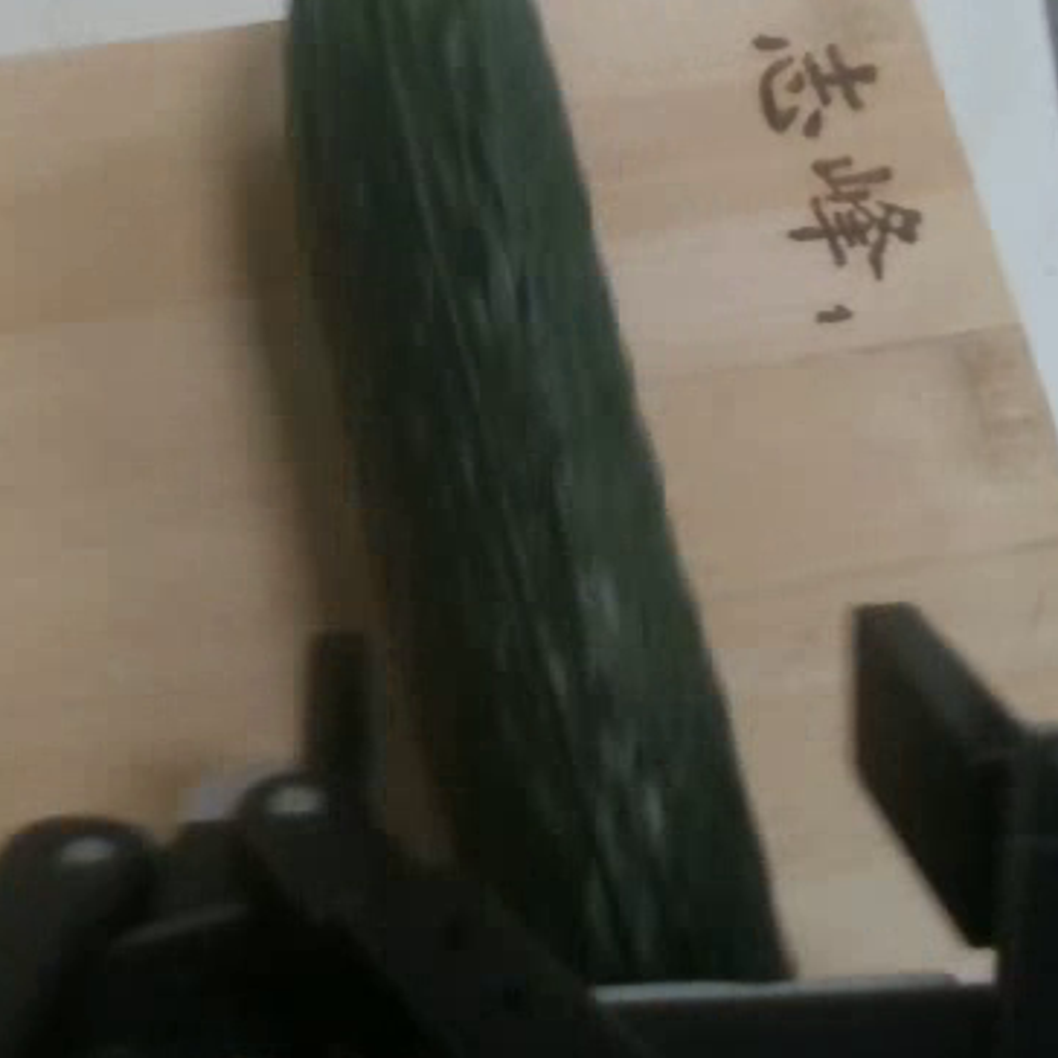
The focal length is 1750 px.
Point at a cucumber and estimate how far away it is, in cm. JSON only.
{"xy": [498, 443], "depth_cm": 21.1}
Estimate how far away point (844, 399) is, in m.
0.270
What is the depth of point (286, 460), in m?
0.261
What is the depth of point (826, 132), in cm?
28.6
